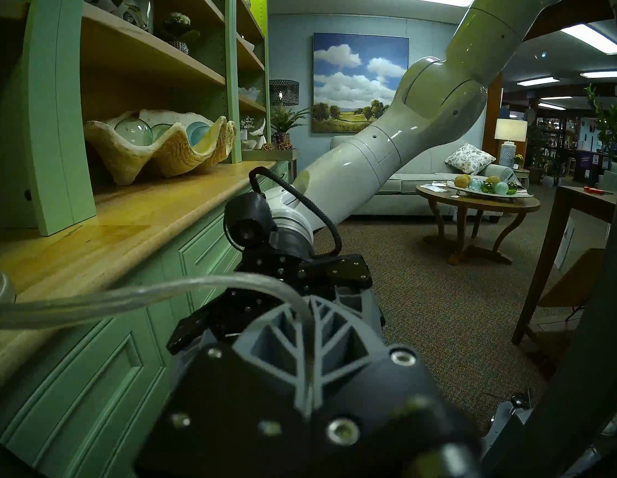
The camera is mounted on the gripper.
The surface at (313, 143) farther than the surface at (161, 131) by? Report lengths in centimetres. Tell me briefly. Just about 263.4 cm.
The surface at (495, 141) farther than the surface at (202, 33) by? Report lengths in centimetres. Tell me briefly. Just about 218.2 cm.
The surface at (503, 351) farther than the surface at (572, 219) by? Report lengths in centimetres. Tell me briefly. Just about 23.5 cm.
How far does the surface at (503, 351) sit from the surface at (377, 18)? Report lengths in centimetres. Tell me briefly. About 358.8 cm.
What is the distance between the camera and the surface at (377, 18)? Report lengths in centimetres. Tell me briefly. Looks like 280.4 cm.
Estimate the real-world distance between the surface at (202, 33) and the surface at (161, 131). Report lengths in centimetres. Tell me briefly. Estimated: 62.5 cm.
